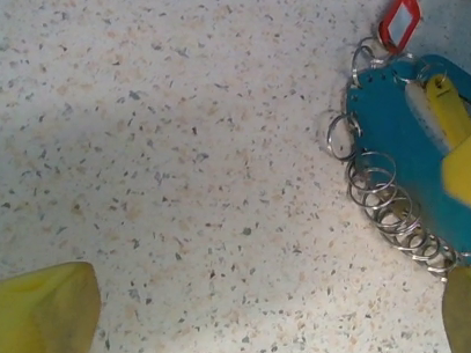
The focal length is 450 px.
Question: Would it be wrong to say the part of the flat blue plate at [403, 160] is in the right half of the picture?
Answer: no

Question: Which direction in the camera image, left or right, would you advise sending the gripper so it ends up farther from the red-headed key at [399, 21]?
Answer: left

